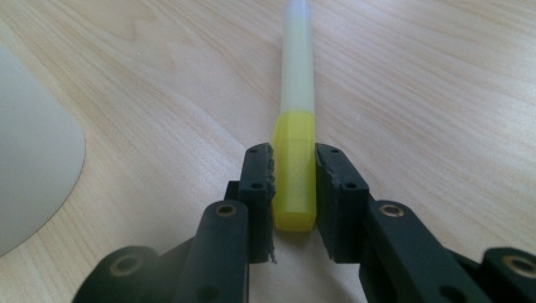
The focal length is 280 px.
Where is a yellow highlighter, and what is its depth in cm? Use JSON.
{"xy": [292, 140], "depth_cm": 9.4}
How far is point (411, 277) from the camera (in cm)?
4.8
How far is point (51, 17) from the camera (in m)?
0.184
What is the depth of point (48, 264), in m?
0.099
